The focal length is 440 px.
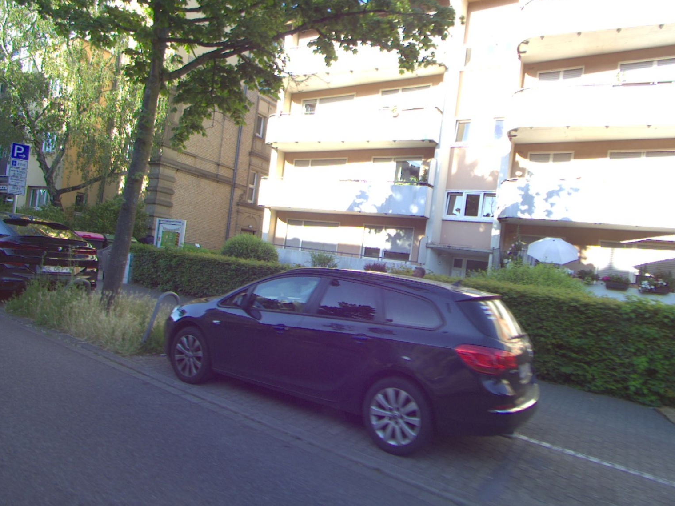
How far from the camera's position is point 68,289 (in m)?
7.39

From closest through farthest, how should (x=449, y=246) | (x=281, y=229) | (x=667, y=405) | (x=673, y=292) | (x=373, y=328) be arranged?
(x=373, y=328)
(x=667, y=405)
(x=673, y=292)
(x=449, y=246)
(x=281, y=229)

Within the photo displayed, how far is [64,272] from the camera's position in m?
8.92

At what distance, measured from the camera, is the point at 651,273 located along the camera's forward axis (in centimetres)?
1265

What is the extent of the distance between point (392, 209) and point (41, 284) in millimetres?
11355

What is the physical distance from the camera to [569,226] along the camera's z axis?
13.8 m

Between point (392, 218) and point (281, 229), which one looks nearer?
point (392, 218)

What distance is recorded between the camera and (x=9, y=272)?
819cm

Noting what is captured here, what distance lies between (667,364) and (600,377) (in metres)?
0.94

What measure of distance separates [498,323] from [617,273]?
469 inches

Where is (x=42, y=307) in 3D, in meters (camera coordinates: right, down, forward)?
(-4.82, 0.87, 7.47)

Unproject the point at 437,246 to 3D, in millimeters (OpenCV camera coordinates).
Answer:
(3684, -218, 15889)

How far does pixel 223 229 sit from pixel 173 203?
3.41 m

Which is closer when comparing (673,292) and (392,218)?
(673,292)

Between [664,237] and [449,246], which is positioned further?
[449,246]

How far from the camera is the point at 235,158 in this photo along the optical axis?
84.2 ft

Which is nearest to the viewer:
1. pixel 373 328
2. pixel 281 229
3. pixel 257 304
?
pixel 373 328

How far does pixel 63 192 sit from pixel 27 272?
15133mm

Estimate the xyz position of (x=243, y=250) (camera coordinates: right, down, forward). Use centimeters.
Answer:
(-336, -8, 1606)

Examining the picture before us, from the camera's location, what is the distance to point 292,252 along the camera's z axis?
18480 mm

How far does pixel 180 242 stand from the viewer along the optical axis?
14.8 m

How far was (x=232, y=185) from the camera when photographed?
1002 inches

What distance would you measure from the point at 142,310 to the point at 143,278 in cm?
685
